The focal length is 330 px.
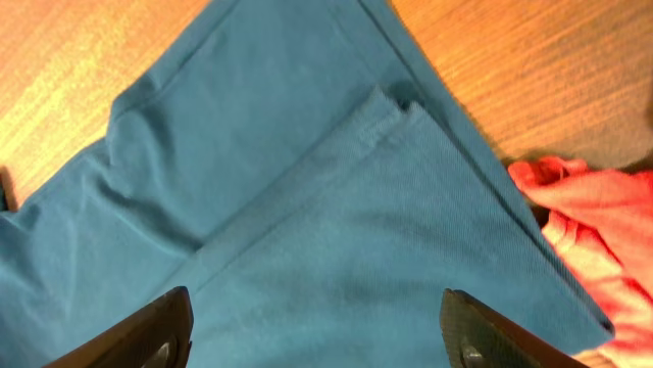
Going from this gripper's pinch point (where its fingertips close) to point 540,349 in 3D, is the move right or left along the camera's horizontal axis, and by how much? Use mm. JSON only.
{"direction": "right", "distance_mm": 41}

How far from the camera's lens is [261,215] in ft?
0.820

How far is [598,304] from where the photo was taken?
0.550 ft

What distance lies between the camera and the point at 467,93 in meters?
0.195

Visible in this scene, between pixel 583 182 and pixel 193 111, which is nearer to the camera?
pixel 583 182

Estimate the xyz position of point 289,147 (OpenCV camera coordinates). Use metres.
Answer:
(-0.024, -0.025, 0.238)

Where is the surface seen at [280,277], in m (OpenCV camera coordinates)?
(-0.032, 0.071, 0.248)

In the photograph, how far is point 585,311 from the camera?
162mm

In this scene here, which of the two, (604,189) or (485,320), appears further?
(604,189)

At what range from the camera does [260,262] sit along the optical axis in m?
0.253

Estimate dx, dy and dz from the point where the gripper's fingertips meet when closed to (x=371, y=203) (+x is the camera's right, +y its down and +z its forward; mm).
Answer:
(32, -21, 125)

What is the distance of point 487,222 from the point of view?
19.5cm

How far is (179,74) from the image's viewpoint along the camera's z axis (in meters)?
0.269

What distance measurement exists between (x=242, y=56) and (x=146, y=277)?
21.2 cm

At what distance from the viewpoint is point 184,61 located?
267 mm

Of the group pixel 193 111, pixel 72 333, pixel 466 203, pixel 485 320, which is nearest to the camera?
pixel 485 320

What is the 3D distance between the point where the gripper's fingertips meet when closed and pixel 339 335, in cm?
15.8

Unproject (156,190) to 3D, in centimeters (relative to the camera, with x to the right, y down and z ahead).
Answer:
(-14.5, 0.7, 28.6)

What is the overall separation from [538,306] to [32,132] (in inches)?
18.40

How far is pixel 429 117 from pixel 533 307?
4.75 inches

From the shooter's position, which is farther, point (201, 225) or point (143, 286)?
point (143, 286)

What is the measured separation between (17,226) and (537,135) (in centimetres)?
49.7

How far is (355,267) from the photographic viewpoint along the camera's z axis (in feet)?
0.742

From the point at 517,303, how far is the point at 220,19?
0.277m

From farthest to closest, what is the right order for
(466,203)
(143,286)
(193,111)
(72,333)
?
(72,333)
(143,286)
(193,111)
(466,203)

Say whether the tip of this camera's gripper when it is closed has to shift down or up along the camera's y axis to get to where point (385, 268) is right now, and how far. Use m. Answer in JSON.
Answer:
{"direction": "down", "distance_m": 0.022}

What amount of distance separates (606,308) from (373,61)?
0.186 m
